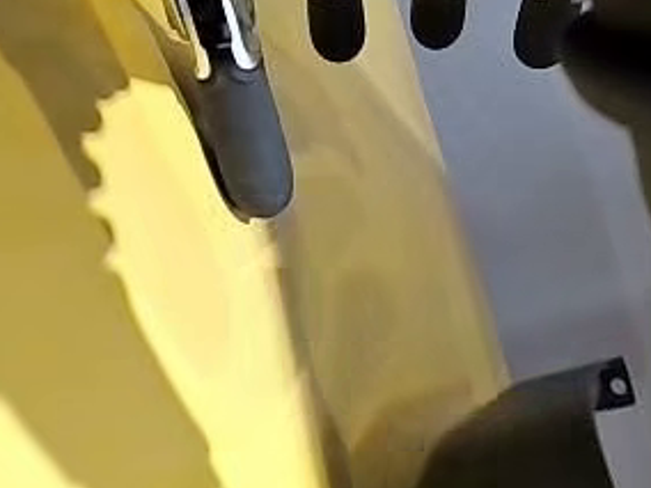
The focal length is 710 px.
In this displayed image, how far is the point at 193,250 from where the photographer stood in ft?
0.473

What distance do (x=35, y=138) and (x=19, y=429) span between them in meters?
0.042

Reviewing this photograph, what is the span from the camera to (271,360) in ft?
0.537

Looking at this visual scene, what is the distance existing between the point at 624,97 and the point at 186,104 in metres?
0.115

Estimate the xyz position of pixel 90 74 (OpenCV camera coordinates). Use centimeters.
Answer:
(-4.1, -3.0, 12.7)

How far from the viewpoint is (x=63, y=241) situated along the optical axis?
0.110m

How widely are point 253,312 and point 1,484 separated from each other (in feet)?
0.247

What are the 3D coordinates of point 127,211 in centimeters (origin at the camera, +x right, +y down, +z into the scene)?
(-3.4, -0.6, 12.8)

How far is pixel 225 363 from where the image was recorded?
0.477ft

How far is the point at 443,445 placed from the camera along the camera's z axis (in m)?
0.194

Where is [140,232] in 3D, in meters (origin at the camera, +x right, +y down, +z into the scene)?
(-0.033, -0.002, 0.130)

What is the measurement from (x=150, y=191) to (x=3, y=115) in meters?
0.034

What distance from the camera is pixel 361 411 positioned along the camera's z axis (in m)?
0.210

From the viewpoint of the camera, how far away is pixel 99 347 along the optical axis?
112mm

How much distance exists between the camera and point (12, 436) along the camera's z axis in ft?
0.308

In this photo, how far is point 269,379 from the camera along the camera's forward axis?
6.30 inches
